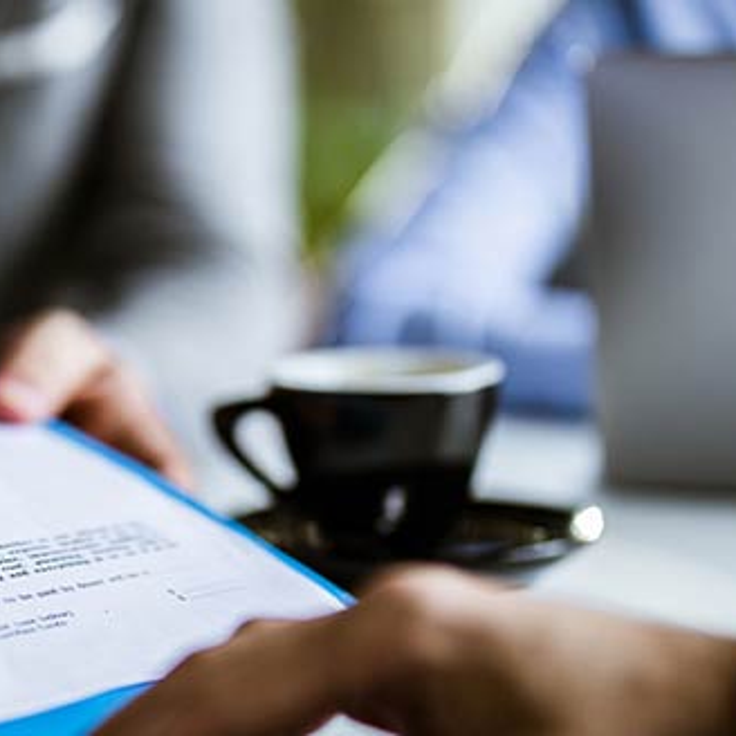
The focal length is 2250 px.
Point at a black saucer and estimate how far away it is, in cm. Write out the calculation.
Position in the image: (463, 546)
Edge pixels: (243, 523), (602, 532)
Size in the image = √((602 − 243)² + (532 − 523)²) = 359 px
Real size ≈ 13.6 cm
Distance from the camera = focal length × real size ÷ size in the image = 2250 × 13.6 ÷ 359 = 85.2 cm
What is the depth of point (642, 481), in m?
0.996
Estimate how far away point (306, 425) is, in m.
0.882
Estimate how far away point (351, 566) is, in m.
0.814
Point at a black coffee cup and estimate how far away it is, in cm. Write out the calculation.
Position in the image: (375, 440)
Edge pixels: (221, 440), (481, 440)
Size in the image = 481 − 221 = 260 px
Real size ≈ 10.1 cm
Distance from the camera = focal length × real size ÷ size in the image = 2250 × 10.1 ÷ 260 = 87.4 cm
